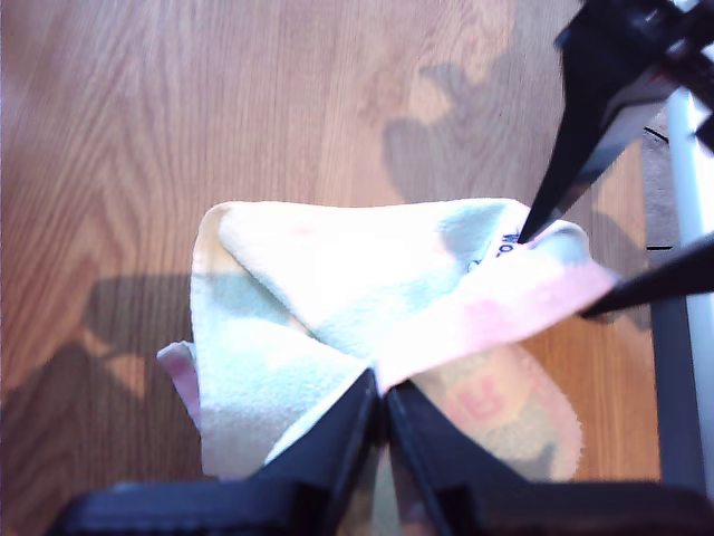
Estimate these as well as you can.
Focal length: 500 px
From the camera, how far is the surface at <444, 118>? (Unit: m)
0.281m
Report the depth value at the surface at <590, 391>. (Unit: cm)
24.1cm
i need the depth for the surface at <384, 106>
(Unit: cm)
28.2cm
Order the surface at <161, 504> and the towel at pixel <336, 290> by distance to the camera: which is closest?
The surface at <161, 504>
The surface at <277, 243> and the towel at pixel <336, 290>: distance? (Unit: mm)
36mm
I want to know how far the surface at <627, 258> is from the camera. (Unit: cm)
26.1cm
